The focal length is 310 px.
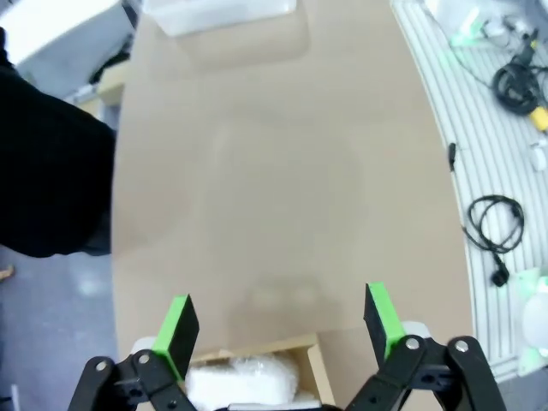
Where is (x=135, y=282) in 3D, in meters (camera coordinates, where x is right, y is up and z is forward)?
(-0.240, -0.123, 0.484)

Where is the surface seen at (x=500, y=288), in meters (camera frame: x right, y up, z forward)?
(0.465, -0.163, 0.516)

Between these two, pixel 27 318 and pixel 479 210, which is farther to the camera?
pixel 27 318

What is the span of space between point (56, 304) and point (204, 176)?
168.9cm

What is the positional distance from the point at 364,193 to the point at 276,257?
16.8 cm

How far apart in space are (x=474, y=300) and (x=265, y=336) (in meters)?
0.423

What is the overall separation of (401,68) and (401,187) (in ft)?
0.785

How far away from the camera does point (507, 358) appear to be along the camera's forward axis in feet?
1.575

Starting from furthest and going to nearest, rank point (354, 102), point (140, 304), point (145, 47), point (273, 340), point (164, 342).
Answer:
point (145, 47), point (354, 102), point (140, 304), point (273, 340), point (164, 342)

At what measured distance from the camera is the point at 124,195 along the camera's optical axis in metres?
0.522

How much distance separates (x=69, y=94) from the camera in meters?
1.746

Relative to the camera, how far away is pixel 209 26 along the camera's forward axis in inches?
22.68

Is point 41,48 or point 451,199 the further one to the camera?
point 41,48

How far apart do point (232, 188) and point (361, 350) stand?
32.4 cm

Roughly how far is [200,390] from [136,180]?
372 millimetres

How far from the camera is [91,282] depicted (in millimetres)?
1500

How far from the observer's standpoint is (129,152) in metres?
0.541

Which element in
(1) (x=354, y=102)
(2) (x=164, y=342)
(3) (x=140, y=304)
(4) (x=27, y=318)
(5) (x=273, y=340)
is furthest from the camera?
(4) (x=27, y=318)

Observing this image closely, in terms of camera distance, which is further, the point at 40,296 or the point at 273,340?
the point at 40,296

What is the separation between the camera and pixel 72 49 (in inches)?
76.67

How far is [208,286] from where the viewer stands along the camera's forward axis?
469 mm

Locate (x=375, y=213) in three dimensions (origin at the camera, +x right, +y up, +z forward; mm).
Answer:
(152, -5, 463)

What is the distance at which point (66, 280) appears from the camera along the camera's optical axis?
152.2 cm
